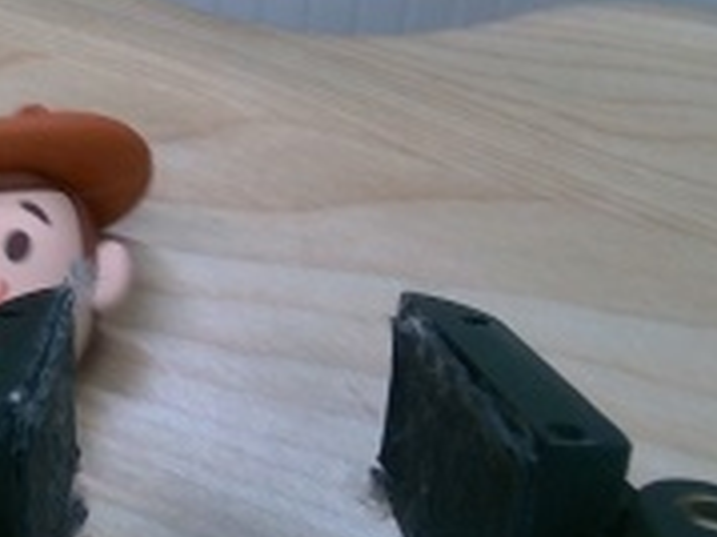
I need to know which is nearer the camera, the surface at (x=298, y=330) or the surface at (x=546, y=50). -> The surface at (x=298, y=330).
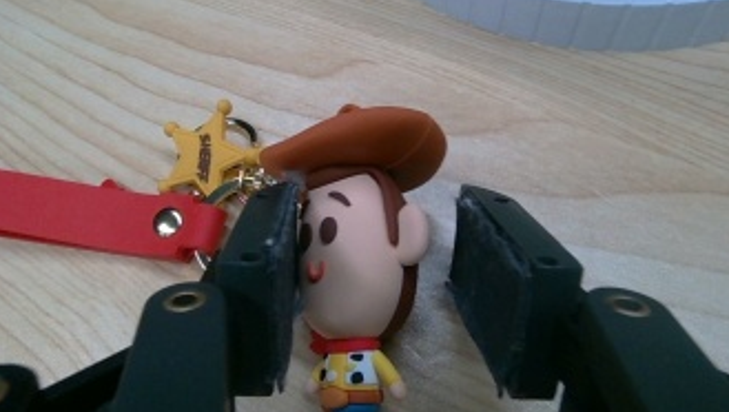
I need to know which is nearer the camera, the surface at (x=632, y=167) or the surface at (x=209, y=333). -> The surface at (x=209, y=333).
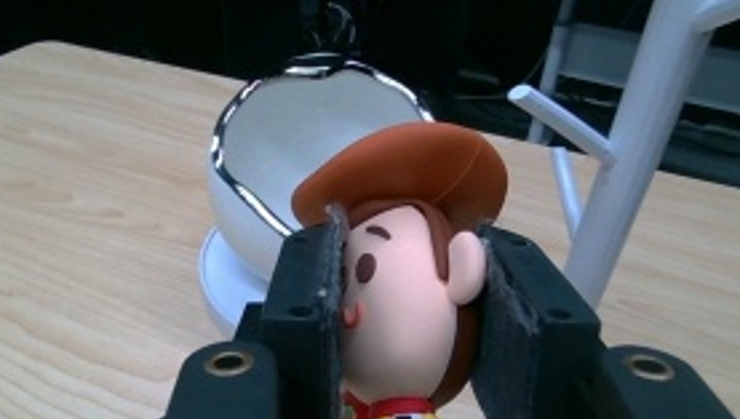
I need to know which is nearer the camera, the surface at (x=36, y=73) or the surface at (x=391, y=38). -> The surface at (x=36, y=73).
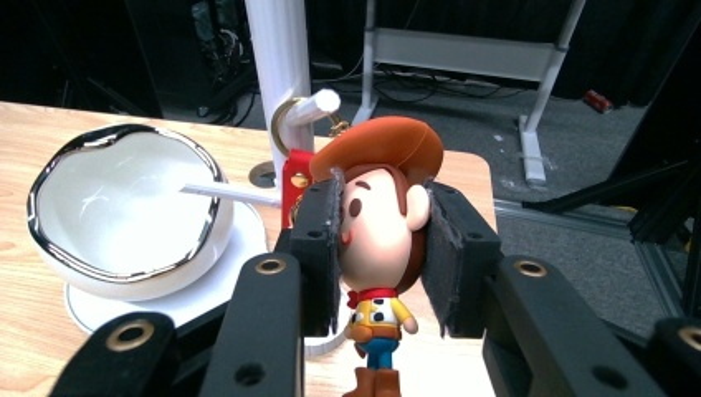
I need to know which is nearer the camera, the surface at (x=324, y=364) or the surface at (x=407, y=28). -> The surface at (x=324, y=364).
